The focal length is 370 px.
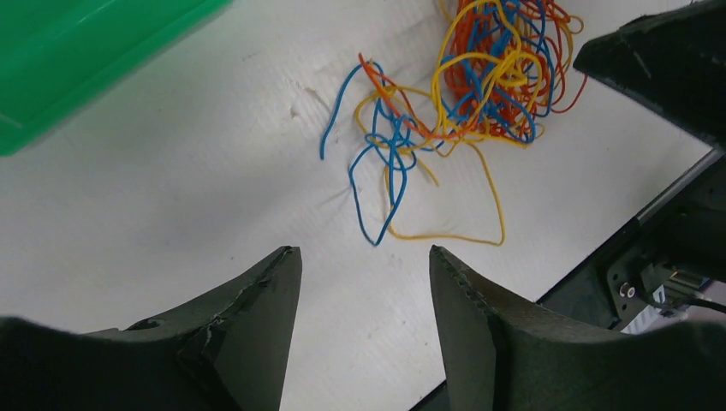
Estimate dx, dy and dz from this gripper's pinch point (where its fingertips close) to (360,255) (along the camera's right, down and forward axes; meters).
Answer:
(-0.002, 0.011, 0.094)

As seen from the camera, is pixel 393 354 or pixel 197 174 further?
pixel 393 354

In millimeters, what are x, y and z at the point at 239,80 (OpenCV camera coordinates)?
(-67, -69, 196)

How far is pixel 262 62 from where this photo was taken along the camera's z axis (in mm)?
198

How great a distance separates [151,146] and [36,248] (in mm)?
74

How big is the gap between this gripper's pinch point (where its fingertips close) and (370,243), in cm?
9.5

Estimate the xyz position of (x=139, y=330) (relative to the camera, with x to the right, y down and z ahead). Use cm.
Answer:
(-4.0, 2.1, 6.5)

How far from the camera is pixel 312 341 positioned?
0.24 meters

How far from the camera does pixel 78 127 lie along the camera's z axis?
6.91 inches

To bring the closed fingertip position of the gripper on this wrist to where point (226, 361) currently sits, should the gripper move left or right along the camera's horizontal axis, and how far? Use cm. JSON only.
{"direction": "left", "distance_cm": 2.6}

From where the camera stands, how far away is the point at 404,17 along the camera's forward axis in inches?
8.63

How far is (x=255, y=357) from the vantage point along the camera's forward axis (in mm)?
91

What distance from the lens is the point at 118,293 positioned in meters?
0.20

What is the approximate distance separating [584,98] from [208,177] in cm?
27.8

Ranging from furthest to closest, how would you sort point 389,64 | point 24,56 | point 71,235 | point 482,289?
point 389,64
point 71,235
point 24,56
point 482,289

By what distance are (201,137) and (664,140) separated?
38.4cm

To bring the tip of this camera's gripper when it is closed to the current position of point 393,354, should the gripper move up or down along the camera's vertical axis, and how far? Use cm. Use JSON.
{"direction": "down", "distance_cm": 8.7}

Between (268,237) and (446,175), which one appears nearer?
(268,237)

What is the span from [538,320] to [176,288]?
19.5 centimetres

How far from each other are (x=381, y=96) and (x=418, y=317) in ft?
0.52

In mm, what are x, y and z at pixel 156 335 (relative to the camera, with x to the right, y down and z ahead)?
(-34, 20, 60)

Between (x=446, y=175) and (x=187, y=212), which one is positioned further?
(x=446, y=175)

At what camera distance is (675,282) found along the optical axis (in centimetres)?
36.0

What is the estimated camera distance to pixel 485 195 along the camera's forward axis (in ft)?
0.88

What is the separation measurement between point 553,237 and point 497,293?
24.5 centimetres

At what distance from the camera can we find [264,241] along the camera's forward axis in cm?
21.9

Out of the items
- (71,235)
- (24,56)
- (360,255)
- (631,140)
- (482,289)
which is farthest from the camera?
(631,140)
